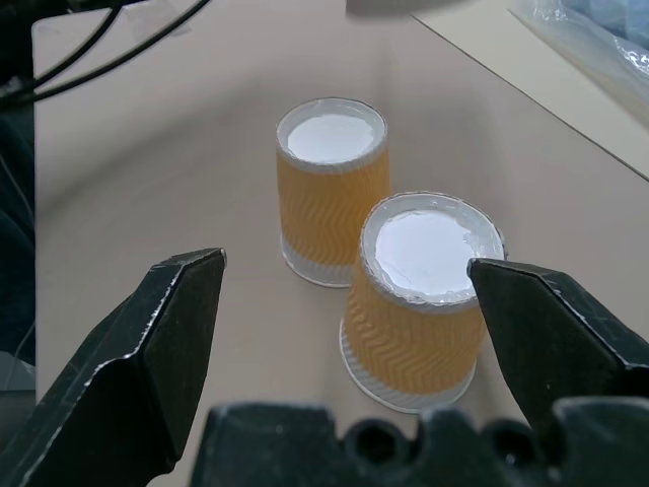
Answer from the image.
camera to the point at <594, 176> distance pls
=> 0.280 m
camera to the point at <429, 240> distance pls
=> 0.148 m
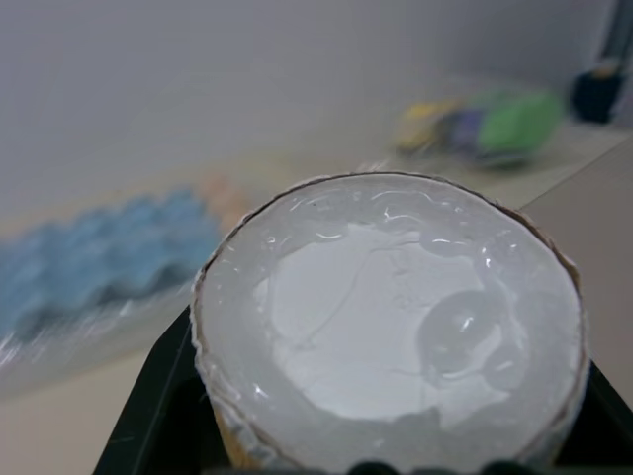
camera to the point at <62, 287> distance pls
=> 0.296 m
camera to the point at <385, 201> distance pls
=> 0.076 m
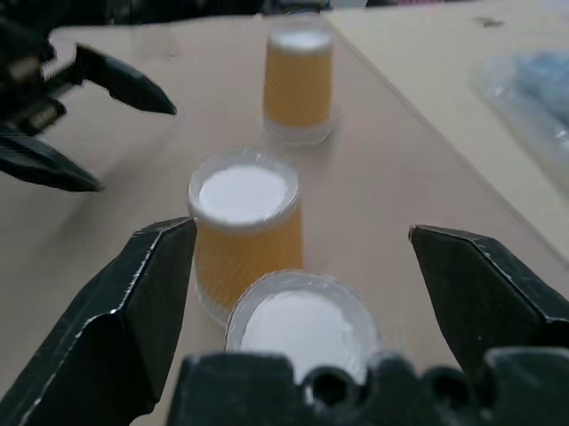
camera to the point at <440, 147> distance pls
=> 0.335 m
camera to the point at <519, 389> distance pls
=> 0.050 m
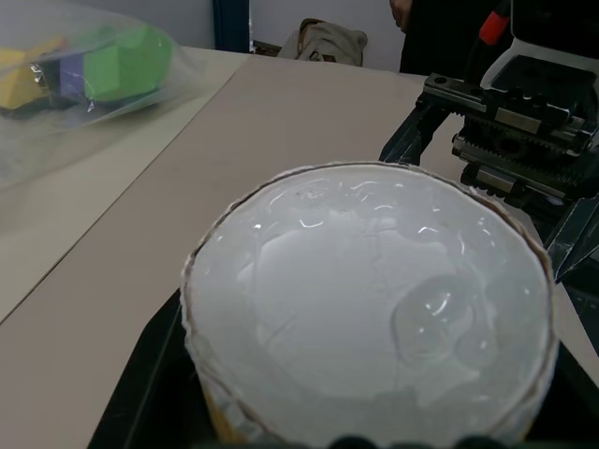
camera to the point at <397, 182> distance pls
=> 0.074 m
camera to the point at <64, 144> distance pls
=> 0.385 m
